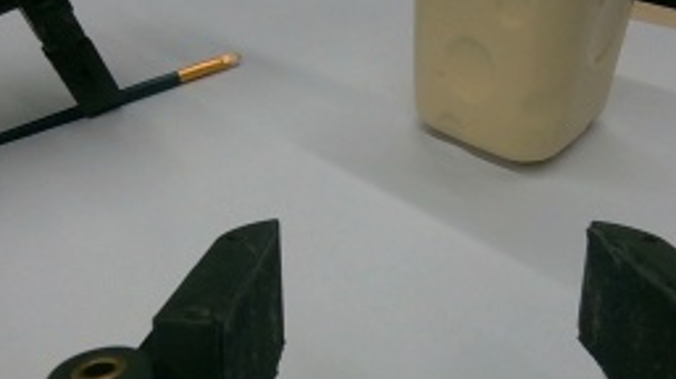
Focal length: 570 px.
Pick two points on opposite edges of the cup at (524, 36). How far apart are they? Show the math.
Actual size ~ 9.4 cm
Edge pixels: (416, 36), (622, 36)
Apparent size = 622 - 416 = 206 px
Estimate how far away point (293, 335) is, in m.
0.20
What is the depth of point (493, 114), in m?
0.26
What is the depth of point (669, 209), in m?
0.25
